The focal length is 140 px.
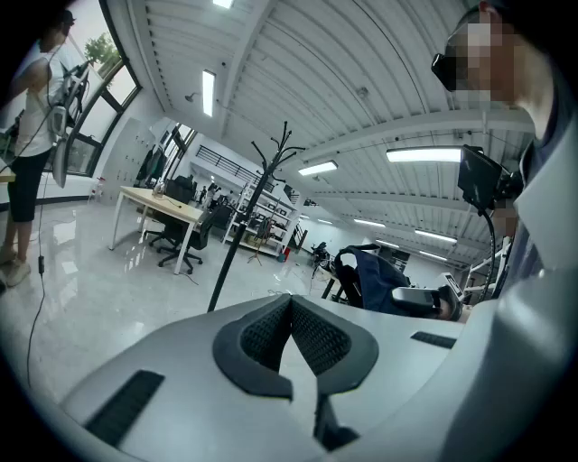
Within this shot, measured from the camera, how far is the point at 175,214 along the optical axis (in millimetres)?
1243

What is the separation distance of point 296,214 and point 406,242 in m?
4.16

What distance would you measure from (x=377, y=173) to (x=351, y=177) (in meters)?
0.70

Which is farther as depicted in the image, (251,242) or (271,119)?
(251,242)

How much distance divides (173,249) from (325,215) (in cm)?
478.8

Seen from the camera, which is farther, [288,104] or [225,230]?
[225,230]

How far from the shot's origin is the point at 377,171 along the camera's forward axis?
7.850 ft

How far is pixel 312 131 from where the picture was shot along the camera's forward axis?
2193 millimetres

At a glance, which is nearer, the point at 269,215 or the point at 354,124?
the point at 354,124

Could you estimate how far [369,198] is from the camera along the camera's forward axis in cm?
332.2

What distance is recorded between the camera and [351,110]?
4.651ft

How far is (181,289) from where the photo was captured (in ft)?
4.04

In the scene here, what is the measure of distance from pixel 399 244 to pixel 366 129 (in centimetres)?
442.1

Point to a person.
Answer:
[35, 135]

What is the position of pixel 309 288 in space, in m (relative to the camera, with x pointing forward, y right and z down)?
(3.102, 0.496, 1.421)

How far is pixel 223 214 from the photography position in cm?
374.4

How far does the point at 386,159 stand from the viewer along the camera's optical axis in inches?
76.79

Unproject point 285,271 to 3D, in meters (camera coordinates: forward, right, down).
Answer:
(3.685, -0.077, 1.165)
